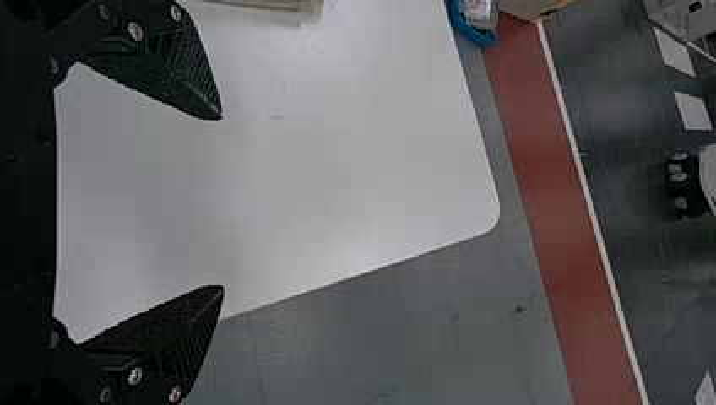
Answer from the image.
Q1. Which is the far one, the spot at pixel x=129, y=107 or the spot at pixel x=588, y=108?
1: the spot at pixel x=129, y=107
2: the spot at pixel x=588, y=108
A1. 2

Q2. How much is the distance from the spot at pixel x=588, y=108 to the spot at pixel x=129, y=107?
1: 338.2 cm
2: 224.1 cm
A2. 1

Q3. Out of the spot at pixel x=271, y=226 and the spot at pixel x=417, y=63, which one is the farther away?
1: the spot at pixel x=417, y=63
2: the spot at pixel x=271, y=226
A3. 1

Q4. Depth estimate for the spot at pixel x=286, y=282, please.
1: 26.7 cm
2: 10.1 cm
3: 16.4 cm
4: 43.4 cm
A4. 1

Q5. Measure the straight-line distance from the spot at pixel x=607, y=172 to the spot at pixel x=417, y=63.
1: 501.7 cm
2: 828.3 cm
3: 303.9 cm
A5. 3

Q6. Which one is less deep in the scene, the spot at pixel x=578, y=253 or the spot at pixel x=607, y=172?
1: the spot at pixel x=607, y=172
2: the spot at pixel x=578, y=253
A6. 2

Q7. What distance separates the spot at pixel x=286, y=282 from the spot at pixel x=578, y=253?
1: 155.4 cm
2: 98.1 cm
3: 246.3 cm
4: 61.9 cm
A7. 3

